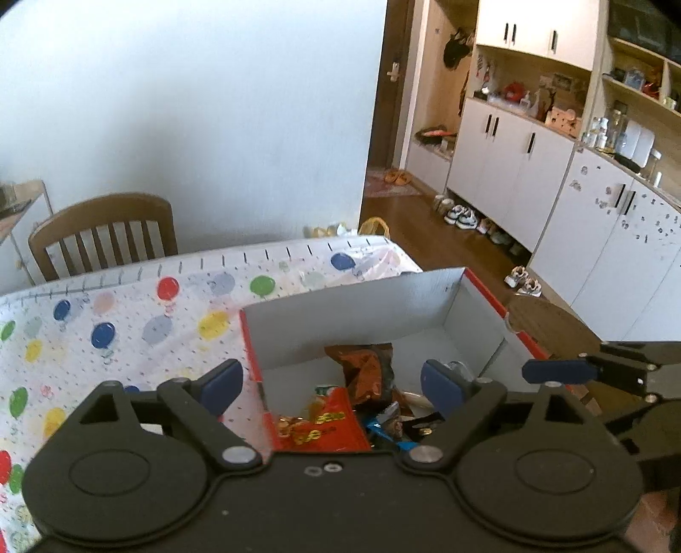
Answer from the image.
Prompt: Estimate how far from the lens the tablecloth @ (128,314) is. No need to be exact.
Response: roughly 16 in

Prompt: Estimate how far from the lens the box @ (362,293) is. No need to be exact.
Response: roughly 13 in

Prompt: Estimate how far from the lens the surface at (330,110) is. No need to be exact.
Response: roughly 40 in

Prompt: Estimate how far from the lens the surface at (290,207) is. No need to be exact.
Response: roughly 48 in

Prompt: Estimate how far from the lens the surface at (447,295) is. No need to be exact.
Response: roughly 15 in

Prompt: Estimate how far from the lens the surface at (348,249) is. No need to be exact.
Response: roughly 22 in

